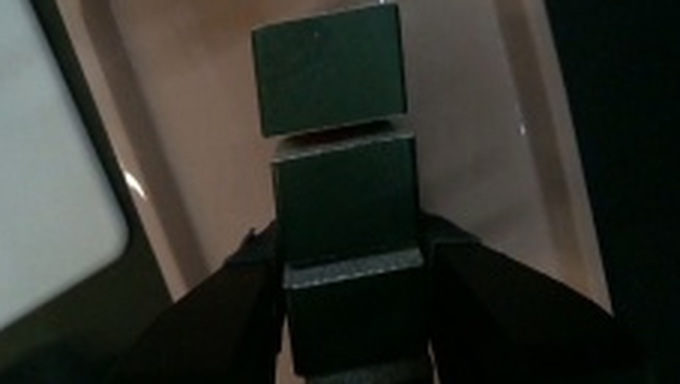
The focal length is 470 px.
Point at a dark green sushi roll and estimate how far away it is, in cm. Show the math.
Position in the image: (337, 76)
Opposite edges: (257, 83), (402, 59)
Apparent size = sqrt((402 - 257)^2 + (83 - 59)^2) = 147 px
Physical size: about 3.1 cm
Distance = focal length * physical size / apparent size = 470 * 3.1 / 147 = 9.9 cm
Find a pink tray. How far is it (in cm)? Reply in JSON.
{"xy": [465, 43], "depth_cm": 17.7}
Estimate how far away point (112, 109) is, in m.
0.172
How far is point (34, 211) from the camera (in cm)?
18.4
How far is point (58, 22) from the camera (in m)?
0.174
